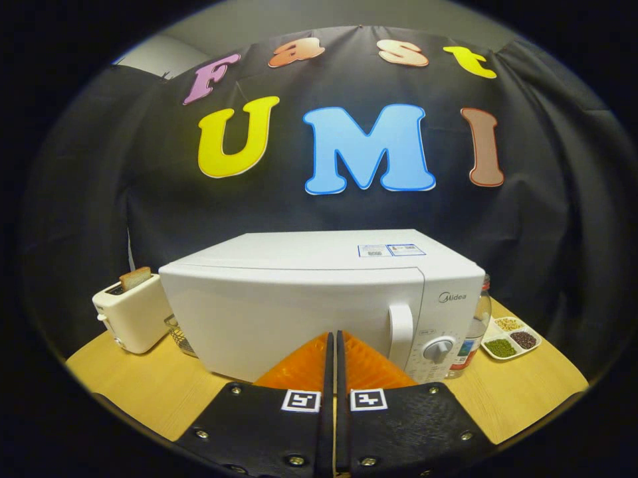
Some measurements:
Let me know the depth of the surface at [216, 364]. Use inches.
10.0
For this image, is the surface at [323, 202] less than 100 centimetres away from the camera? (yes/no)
yes
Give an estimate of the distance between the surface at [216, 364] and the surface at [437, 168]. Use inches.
26.9
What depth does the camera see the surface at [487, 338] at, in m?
0.292
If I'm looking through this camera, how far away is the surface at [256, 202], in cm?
60.6
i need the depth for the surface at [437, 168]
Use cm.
48.4
